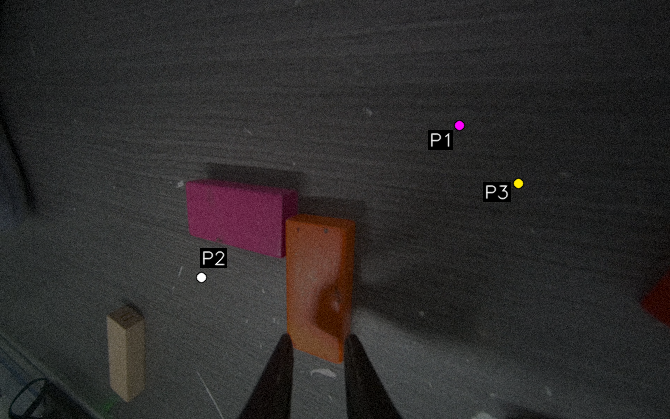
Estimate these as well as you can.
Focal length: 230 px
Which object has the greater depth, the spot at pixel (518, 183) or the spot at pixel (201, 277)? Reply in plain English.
Looking at the spot at pixel (518, 183) and the spot at pixel (201, 277), the one further back is the spot at pixel (201, 277).
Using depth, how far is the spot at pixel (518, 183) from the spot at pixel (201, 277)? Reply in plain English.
A straight line from the spot at pixel (518, 183) to the spot at pixel (201, 277) would be 171 mm long.
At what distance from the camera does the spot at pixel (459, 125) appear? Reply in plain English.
Seen from the camera, the spot at pixel (459, 125) lies at a depth of 84 mm.
